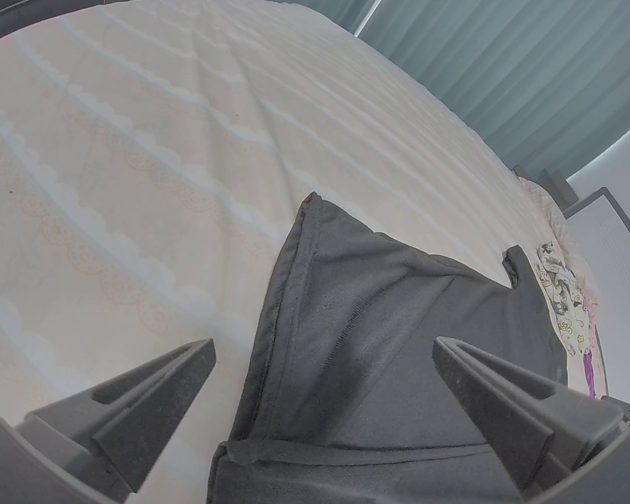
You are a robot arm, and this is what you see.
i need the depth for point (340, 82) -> About 39.5 centimetres
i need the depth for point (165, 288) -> About 12.7 centimetres
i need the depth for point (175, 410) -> About 6.7 centimetres
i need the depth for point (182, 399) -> About 7.2 centimetres
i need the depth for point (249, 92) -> About 23.9 centimetres
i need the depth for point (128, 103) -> About 16.0 centimetres
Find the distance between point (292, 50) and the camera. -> About 37.9 centimetres
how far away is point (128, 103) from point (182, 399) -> About 24.1 centimetres
